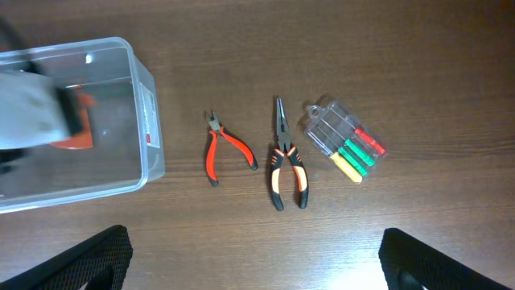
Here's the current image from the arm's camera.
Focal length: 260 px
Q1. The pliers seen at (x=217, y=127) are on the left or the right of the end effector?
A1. Left

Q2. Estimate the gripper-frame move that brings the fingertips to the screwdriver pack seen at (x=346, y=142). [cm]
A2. Right: 13.6 centimetres / down: 9.0 centimetres / forward: 29.0 centimetres

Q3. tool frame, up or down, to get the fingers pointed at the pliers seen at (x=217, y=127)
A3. Down

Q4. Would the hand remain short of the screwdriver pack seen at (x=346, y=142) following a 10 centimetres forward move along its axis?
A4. Yes

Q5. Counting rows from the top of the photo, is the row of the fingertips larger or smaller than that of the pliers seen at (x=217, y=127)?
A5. Larger

